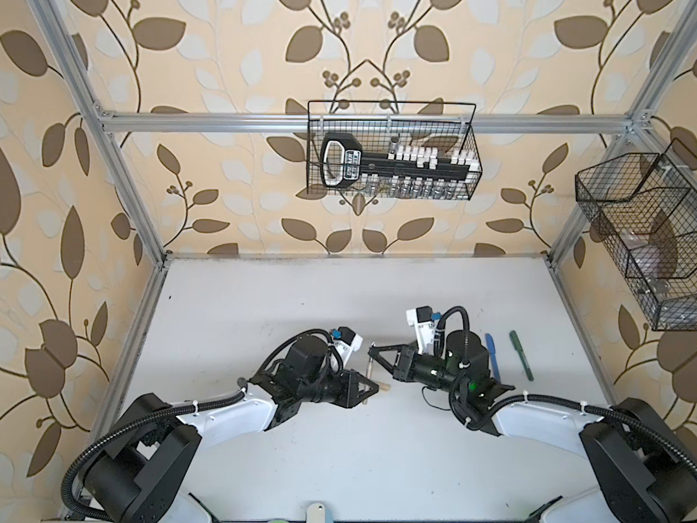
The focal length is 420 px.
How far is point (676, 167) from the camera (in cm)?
79.4
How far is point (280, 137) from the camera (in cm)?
97.6
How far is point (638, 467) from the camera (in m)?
0.450
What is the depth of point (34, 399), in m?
0.764
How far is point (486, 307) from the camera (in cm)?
111.1
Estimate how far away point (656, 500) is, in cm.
43.5
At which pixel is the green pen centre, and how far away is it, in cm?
(513, 335), 104.6 cm
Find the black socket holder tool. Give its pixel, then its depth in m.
(342, 162), 0.850 m
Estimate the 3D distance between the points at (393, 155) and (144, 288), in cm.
81.1
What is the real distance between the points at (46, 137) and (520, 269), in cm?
117.8
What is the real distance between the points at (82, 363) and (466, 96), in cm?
101.6
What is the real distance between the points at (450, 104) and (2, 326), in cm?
97.1
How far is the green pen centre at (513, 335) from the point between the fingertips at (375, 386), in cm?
43.2
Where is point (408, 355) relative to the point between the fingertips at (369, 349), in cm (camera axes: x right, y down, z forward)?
6.1, 0.0, -9.1
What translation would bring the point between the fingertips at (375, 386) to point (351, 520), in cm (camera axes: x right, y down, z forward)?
-5.0, 24.5, -4.6
